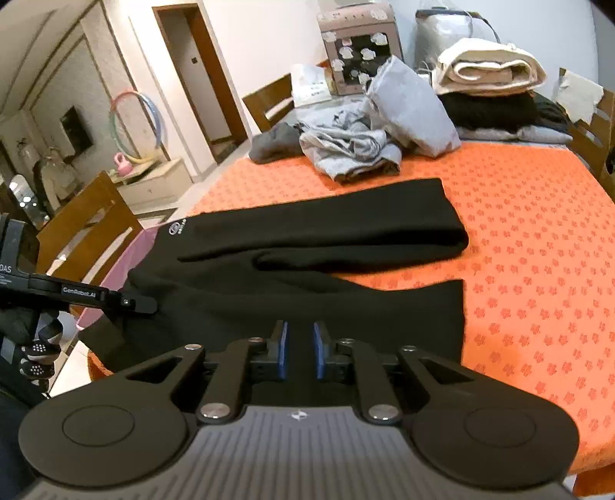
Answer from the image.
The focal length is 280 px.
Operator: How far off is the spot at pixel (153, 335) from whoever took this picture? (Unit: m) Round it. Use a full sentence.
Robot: The spot at pixel (153, 335) sits 0.29 m from the camera.
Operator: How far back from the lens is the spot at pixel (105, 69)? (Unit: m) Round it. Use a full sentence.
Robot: From the lens, the spot at pixel (105, 69) is about 2.10 m away.
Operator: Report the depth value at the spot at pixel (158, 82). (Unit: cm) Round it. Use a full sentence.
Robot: The spot at pixel (158, 82) has a depth from the camera of 218 cm.
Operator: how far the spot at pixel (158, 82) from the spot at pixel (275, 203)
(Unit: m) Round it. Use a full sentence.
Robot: The spot at pixel (158, 82) and the spot at pixel (275, 203) sit about 2.75 m from each other.
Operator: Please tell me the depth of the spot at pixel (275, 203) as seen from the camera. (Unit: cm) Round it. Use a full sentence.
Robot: Looking through the camera, the spot at pixel (275, 203) is about 45 cm away.
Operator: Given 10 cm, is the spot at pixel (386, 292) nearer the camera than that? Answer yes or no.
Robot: No
